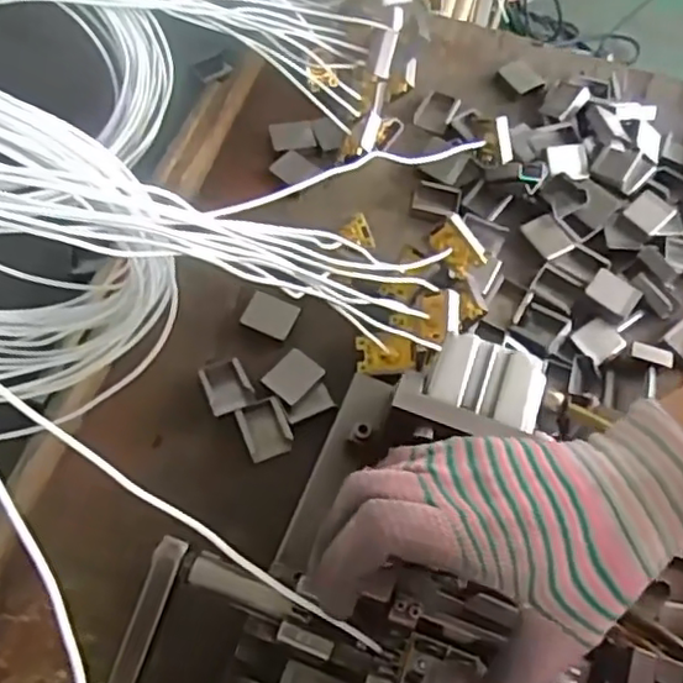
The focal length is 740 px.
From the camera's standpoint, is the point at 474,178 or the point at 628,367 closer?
the point at 628,367

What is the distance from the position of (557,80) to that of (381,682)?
0.480 meters

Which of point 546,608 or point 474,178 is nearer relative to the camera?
point 546,608

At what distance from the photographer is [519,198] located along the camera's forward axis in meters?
0.530

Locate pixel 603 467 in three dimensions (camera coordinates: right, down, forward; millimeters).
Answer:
(107, 52, 301)

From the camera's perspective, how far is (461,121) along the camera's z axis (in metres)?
0.565

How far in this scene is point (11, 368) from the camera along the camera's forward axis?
419 millimetres

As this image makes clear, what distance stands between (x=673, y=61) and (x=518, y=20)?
0.415 m

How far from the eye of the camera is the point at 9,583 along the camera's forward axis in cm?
39.3

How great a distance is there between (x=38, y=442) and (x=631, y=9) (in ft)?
5.768

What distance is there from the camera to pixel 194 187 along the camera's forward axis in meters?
0.503

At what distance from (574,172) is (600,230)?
0.051 m

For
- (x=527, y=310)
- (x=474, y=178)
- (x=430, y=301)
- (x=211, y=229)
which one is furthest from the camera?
(x=474, y=178)

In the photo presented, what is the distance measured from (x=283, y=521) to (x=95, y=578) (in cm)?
10.6

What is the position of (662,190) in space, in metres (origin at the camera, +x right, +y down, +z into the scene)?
(0.235, -0.110, 0.533)

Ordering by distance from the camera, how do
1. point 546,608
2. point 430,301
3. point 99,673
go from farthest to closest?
point 430,301 → point 99,673 → point 546,608

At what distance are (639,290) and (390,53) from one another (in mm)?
237

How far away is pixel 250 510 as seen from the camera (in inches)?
16.92

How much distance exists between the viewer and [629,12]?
1.710m

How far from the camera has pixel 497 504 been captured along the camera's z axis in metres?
0.287

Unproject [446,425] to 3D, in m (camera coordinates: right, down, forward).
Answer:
(0.050, 0.040, 0.351)

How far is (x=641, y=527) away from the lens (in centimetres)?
29.1
